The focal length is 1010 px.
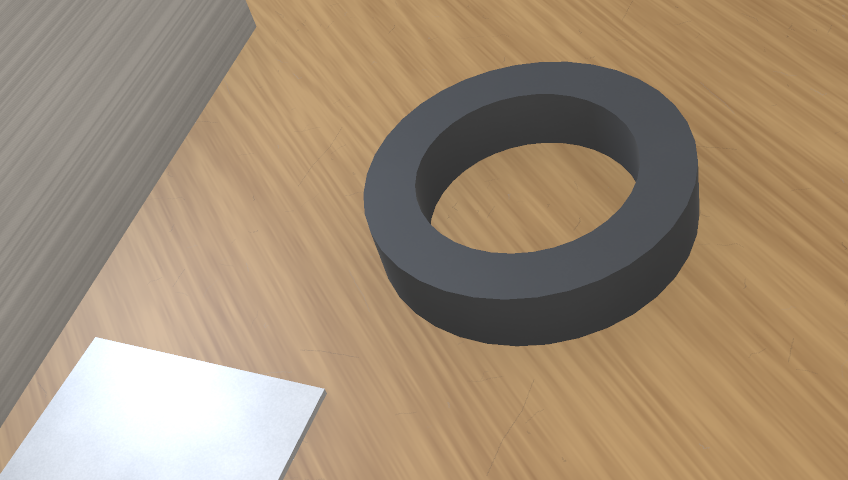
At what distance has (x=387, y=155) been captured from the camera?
359 millimetres

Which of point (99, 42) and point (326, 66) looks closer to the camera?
point (99, 42)

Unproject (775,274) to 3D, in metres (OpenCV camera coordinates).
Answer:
(0.111, 0.011, 0.317)

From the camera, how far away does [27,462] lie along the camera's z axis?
32.9 cm

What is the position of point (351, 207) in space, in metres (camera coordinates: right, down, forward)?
(-0.027, -0.012, 0.381)

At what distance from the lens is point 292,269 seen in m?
0.366

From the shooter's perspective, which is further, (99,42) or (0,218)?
(99,42)

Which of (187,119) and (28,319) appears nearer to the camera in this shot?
(28,319)

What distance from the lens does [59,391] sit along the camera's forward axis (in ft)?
1.138

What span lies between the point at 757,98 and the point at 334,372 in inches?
7.28

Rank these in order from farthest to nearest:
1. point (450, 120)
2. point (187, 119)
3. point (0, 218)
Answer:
point (187, 119), point (450, 120), point (0, 218)

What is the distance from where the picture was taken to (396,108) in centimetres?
41.4

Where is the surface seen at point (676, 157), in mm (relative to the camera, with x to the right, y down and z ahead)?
(82, -27, 327)

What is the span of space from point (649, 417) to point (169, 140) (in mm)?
234

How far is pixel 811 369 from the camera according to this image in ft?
0.959

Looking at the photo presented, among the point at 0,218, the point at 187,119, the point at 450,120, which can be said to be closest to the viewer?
the point at 0,218

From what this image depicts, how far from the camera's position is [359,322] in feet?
1.121

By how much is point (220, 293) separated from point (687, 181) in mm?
168

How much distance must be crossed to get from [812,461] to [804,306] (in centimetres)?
5.3

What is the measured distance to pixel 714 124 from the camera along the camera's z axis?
36.8cm

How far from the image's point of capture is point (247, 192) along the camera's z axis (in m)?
0.400

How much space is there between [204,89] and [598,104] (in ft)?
0.599

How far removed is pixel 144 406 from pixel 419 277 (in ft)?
0.336
